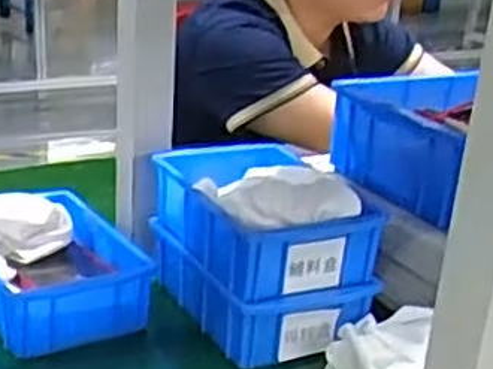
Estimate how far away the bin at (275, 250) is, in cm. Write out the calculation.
Edges: (155, 215), (385, 215)
True span ≈ 21.0 cm
Span in pixels = 385 - 155 = 230 px
Focal length ≈ 900 px
Depth = focal length × true span / span in pixels = 900 × 21.0 / 230 = 82.2 cm
